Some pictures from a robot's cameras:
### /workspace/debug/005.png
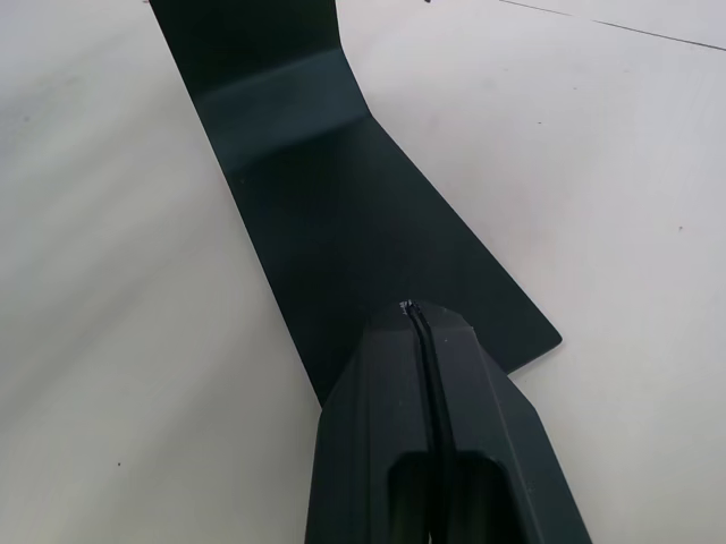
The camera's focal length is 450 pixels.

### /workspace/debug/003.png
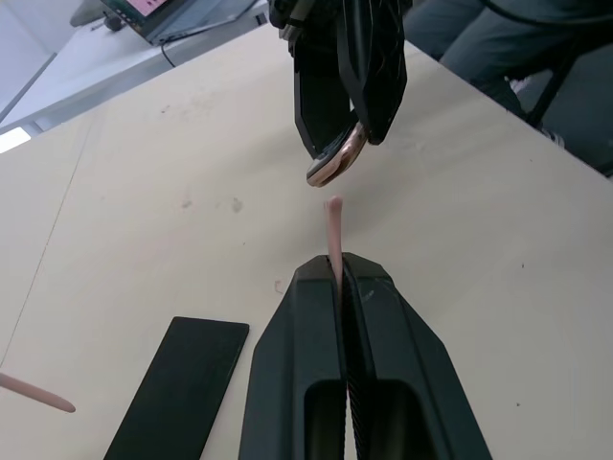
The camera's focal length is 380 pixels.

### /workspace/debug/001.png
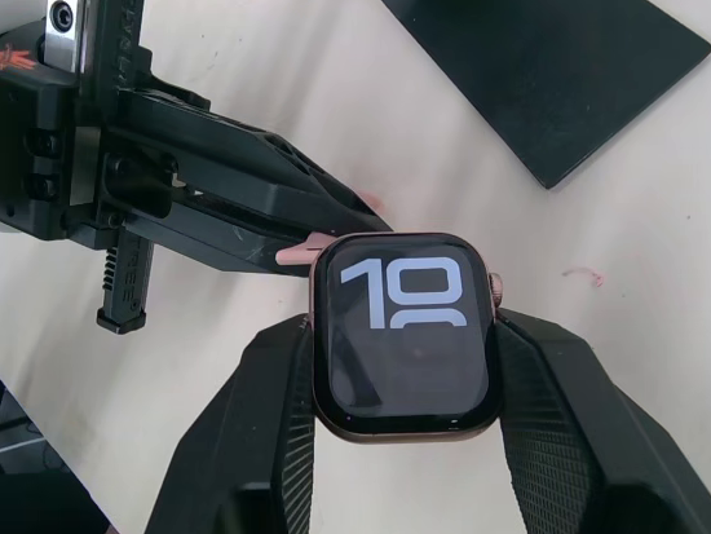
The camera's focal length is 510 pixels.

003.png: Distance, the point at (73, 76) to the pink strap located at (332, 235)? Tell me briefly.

About 104.7 cm, straight-line.

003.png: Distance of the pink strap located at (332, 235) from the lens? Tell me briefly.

Estimated at 9.4 cm.

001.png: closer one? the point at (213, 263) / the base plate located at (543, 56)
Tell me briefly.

The point at (213, 263) is closest.

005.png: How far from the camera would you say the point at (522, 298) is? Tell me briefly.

I'd estimate 10.6 cm.

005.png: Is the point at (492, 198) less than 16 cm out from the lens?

Yes.

